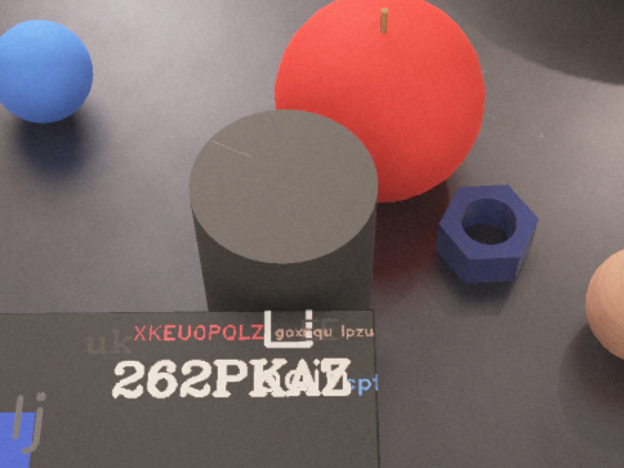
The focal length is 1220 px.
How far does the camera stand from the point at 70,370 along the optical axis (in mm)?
369

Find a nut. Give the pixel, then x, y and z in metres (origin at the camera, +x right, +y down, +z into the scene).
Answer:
(494, 213), at (0.069, -0.008, 0.461)

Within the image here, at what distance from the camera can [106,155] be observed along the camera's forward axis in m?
0.488

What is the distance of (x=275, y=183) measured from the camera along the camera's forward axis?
1.264 ft

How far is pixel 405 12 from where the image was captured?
434 mm

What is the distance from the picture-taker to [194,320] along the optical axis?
378mm

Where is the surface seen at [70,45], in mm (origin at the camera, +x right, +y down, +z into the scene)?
(-92, -72, 474)

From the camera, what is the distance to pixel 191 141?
0.492m

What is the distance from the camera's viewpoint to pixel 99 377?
36.8 centimetres

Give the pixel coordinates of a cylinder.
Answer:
[285, 214]

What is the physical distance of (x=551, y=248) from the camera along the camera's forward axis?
46.2 centimetres

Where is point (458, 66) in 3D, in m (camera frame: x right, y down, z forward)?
(0.051, -0.059, 0.430)
